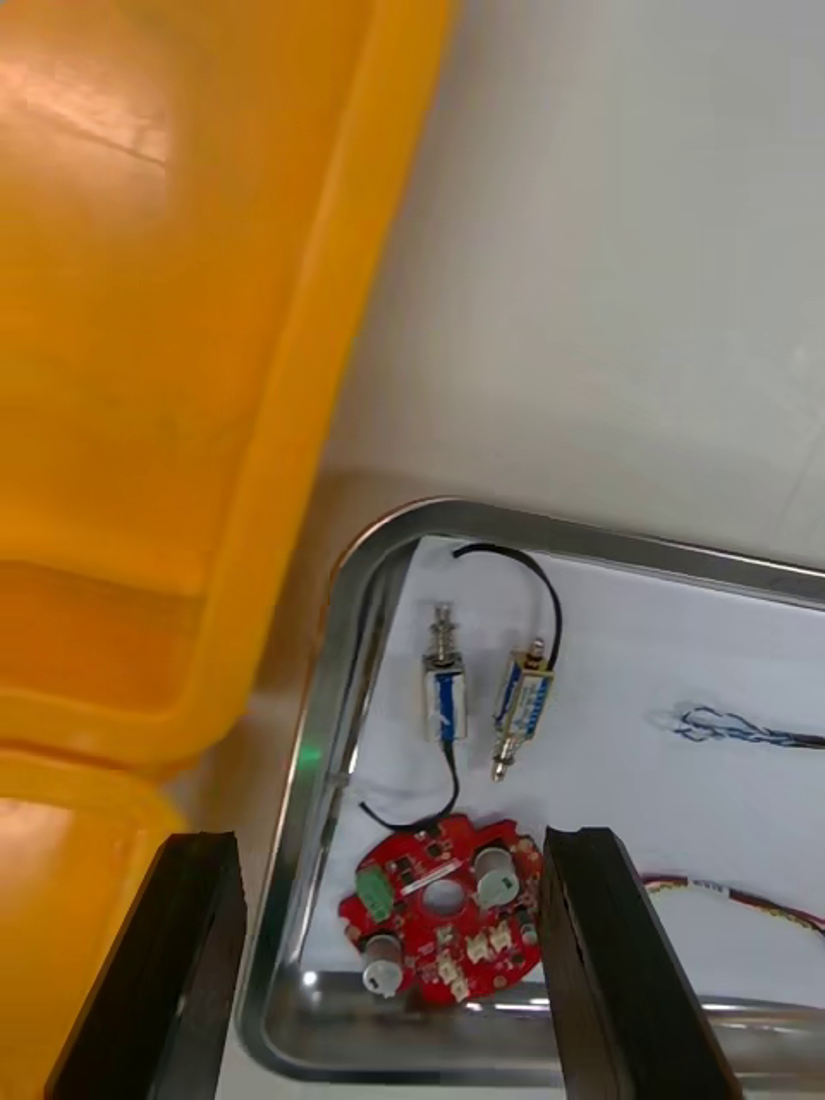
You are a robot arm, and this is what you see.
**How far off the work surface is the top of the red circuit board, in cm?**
1.9cm.

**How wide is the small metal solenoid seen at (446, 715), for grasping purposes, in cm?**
1.5cm.

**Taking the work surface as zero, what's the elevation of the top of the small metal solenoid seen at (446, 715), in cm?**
1.6cm.

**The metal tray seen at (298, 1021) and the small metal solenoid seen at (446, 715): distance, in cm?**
15.8cm.

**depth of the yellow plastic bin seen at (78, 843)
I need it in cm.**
26.1cm.

